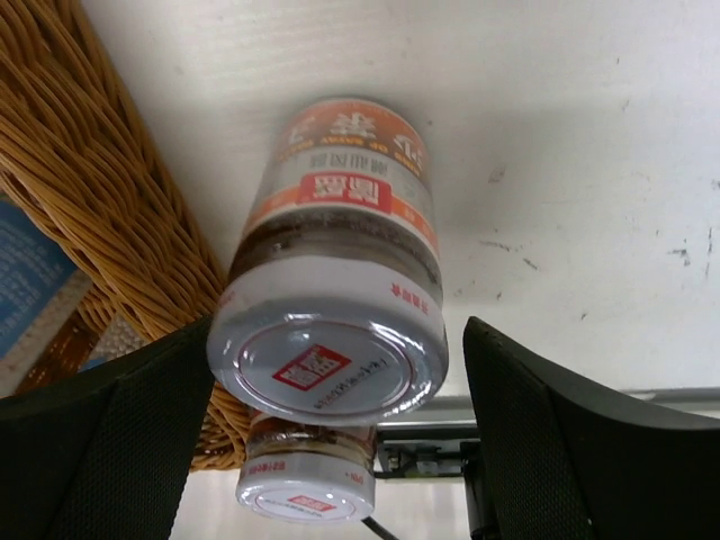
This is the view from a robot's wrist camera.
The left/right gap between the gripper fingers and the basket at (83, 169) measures 8 centimetres to the left.
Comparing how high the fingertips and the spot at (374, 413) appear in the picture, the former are higher.
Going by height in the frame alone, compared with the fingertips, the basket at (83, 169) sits higher.
